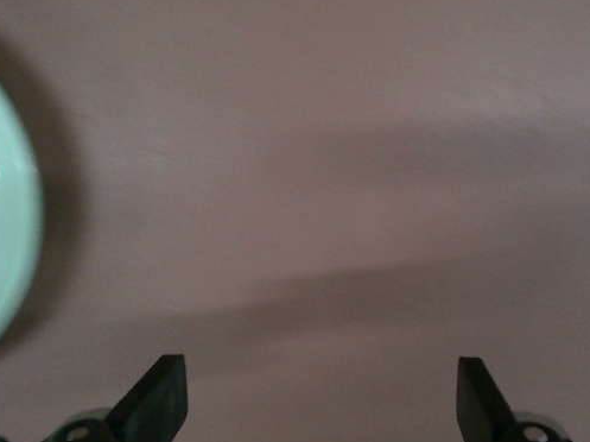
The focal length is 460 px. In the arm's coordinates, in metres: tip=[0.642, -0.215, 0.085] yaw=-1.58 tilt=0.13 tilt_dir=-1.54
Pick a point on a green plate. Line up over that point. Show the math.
Green plate: pixel (2, 172)
Going straight down, the gripper lands at: (311, 308)
Error right in the picture ~ -0.147 m
Error up in the picture ~ 0.079 m
Picture right, in the arm's axes = (cos(yaw), sin(yaw)) = (cos(-1.58), sin(-1.58)) = (-0.009, -1.000)
Picture up, in the arm's axes = (-sin(yaw), cos(yaw)) = (1.000, -0.009)
Move = error right * picture right + error up * picture up = -0.147 * (-0.009, -1.000) + 0.079 * (1.000, -0.009) = (0.080, 0.146) m
New position = tip + move = (0.642, -0.215) + (0.080, 0.146) = (0.722, -0.069) m
Distance to move = sqrt(0.080**2 + 0.146**2) = 0.166 m
Lined up before the move (within 0.02 m)? 0.166 >= 0.02, so no
